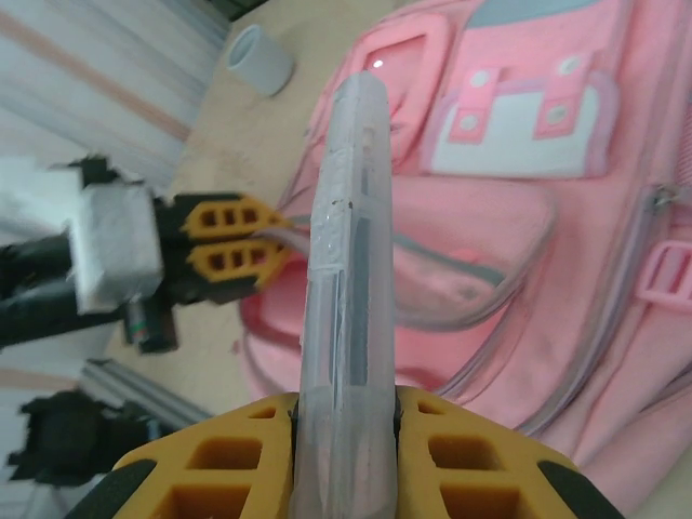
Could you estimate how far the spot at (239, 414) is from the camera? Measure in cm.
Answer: 7.8
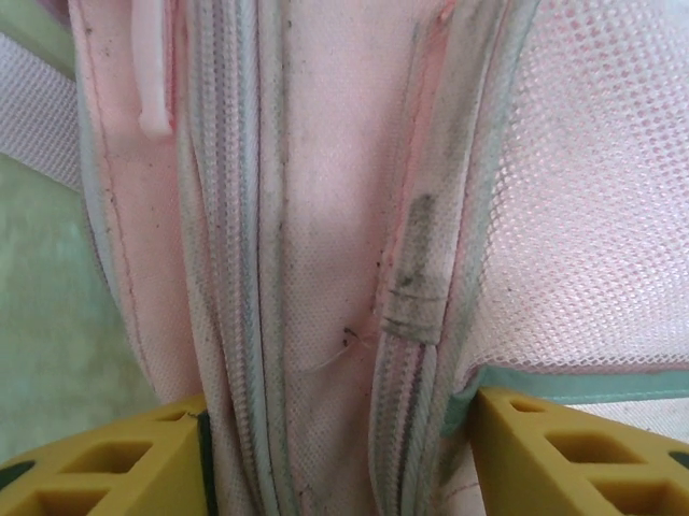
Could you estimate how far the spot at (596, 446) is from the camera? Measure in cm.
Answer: 7.0
